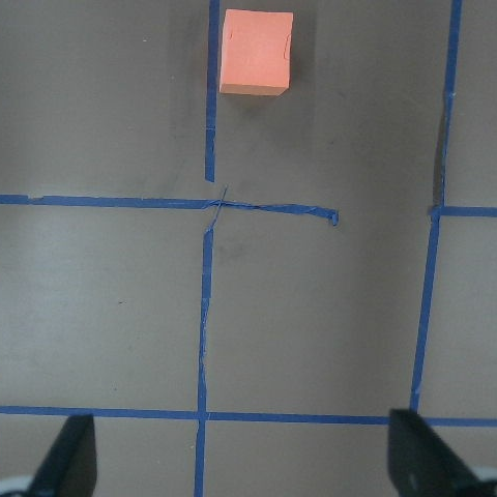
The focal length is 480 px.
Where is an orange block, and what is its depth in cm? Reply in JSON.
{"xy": [255, 36], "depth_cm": 41.6}
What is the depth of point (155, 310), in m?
0.519
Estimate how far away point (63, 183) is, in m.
0.497
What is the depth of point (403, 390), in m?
0.532
